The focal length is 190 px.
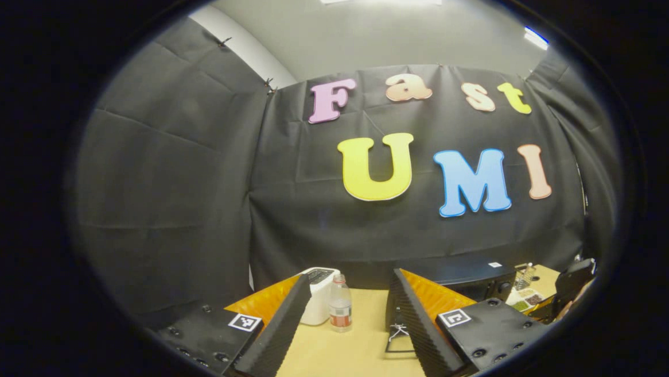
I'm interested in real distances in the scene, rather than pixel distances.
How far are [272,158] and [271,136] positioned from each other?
0.628ft

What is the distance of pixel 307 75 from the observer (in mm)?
2371

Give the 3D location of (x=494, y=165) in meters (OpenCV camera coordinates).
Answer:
(0.735, -0.127, 0.603)

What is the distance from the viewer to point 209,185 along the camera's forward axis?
0.69 meters

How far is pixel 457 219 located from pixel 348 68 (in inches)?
107.60

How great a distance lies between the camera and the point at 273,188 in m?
0.90

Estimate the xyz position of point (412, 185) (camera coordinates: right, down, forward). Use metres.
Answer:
(0.329, -0.017, 0.728)

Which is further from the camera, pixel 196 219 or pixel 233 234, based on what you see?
pixel 233 234

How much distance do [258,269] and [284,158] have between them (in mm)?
698

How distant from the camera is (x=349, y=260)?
742 mm

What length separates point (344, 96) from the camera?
3.212ft

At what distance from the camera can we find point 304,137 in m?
0.98

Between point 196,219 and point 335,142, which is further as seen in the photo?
point 335,142

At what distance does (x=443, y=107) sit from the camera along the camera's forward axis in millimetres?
755

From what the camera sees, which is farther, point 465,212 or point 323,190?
point 323,190

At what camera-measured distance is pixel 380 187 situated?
759 millimetres

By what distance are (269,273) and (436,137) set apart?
114.4cm

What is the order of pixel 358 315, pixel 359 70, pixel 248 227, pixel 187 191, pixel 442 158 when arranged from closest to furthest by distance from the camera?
pixel 358 315, pixel 187 191, pixel 442 158, pixel 248 227, pixel 359 70

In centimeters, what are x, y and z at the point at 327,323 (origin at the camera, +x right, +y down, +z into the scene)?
(-3.1, 49.4, 43.9)

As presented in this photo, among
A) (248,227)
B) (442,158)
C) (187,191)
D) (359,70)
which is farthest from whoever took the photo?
(359,70)

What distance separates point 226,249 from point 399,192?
32.31 inches

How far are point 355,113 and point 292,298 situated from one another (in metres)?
0.99

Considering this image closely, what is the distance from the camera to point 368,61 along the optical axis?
6.702ft
